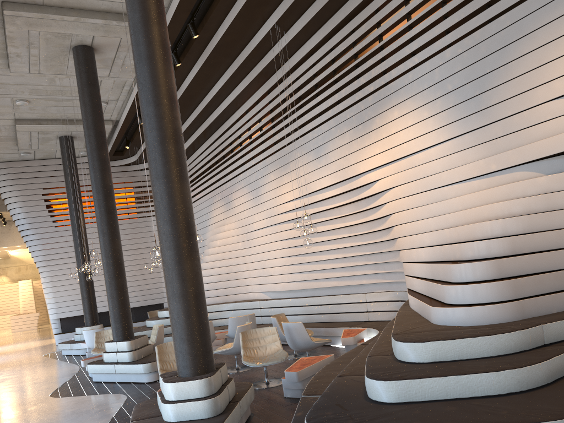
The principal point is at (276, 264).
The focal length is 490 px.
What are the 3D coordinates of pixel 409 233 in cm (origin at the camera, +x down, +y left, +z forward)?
(-42, -182, 665)

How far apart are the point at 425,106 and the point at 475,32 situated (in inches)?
40.1

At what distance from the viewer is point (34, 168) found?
15.8m

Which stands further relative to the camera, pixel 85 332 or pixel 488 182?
pixel 85 332

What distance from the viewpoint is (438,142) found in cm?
607

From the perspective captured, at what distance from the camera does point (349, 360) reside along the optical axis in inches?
235

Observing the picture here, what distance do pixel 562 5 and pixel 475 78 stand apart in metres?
1.08

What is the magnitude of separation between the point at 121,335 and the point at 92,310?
211 inches

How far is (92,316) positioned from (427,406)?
1180cm

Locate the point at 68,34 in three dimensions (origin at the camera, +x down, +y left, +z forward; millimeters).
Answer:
(-3875, 3524, 8214)

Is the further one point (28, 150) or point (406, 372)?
point (28, 150)

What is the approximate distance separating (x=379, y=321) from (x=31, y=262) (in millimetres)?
31878

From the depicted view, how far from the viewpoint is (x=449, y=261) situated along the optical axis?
5390mm

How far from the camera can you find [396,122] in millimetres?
6683

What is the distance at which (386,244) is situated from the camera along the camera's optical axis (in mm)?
7980

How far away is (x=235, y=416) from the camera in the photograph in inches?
183

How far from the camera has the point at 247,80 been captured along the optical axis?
993 centimetres

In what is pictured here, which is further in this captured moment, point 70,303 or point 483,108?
point 70,303

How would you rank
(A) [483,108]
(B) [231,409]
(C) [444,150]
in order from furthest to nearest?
(C) [444,150]
(A) [483,108]
(B) [231,409]

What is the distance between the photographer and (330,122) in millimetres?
8069

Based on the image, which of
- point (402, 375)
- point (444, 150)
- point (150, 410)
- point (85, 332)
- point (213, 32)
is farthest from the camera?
point (85, 332)

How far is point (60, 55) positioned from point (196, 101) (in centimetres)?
333

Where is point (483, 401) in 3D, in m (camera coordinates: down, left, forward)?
(0.93, -1.40, 3.28)
